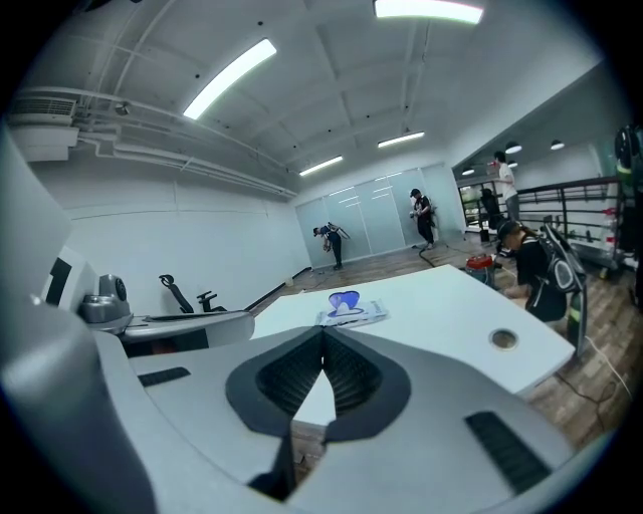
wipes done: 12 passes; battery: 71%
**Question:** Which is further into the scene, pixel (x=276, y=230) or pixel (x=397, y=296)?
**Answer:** Pixel (x=276, y=230).

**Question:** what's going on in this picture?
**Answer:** a gripper is held over a white table with a small blue and clear item on it, while several people work around a bright room with a wood-look floor.

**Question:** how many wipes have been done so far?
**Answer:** 12 passes

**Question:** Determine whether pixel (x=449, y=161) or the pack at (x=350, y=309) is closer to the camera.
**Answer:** The pack at (x=350, y=309).

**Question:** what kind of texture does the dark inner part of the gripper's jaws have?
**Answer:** ridged, with thin lines

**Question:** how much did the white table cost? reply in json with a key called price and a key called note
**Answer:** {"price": null, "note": "can't tell the price from the photo"}

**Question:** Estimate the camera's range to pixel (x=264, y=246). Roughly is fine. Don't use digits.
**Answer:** Three hundred sixty-five centimetres.

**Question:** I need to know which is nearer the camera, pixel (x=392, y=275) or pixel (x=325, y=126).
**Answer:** Pixel (x=392, y=275).

